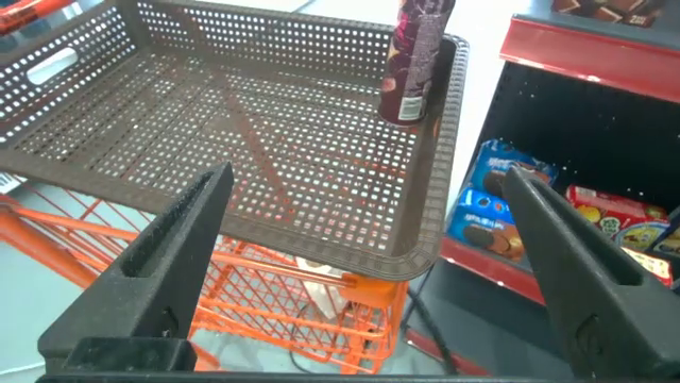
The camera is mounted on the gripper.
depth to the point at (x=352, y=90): 19.3 inches
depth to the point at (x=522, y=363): 36.2 inches
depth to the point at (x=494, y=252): 25.3 inches
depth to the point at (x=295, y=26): 19.0 inches
